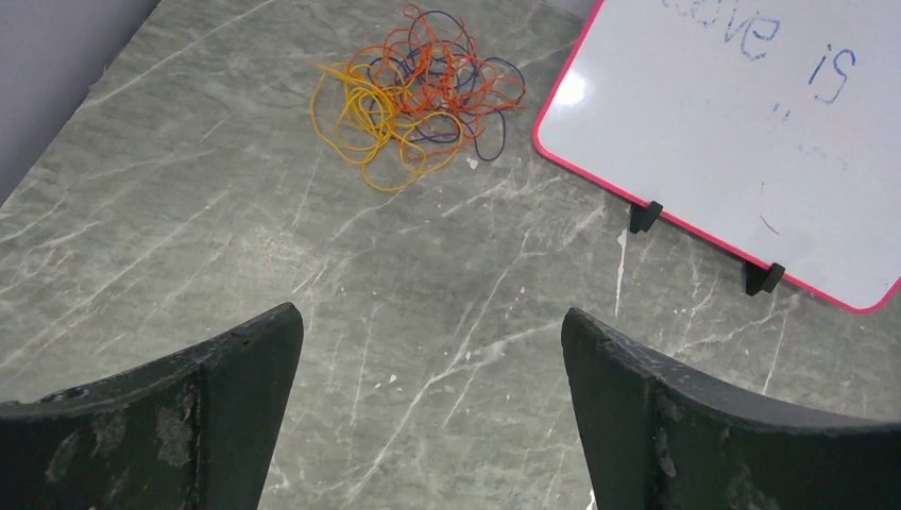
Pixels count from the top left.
Q1. right of the claw: the whiteboard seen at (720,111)? Format: JSON
A1. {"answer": true}

Q2. How far forward of the tool tip is the whiteboard, along the tool axis in cm? Format: JSON
A2. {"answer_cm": 31.4}

